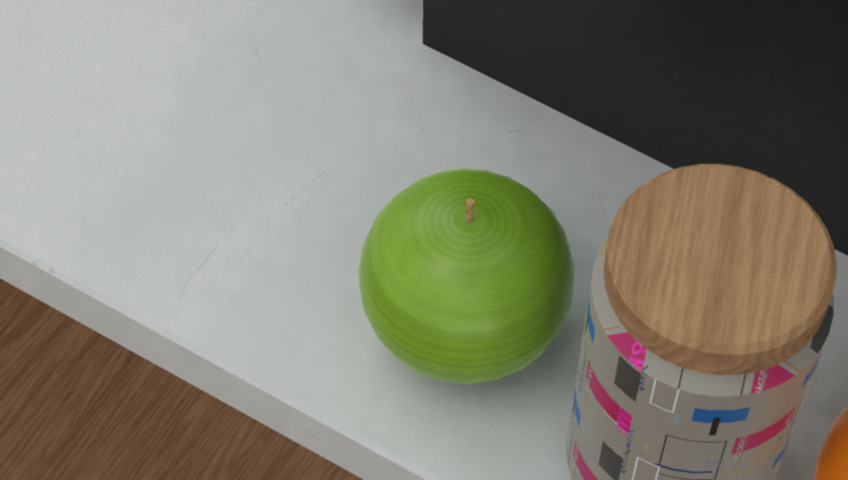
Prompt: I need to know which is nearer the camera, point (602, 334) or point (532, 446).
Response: Point (602, 334)

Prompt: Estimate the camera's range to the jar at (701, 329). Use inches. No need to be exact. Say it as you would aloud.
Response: Nineteen inches

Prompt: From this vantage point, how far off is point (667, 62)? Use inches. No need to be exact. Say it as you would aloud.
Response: Twenty-five inches

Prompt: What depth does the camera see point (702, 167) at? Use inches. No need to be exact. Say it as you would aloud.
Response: Twenty inches

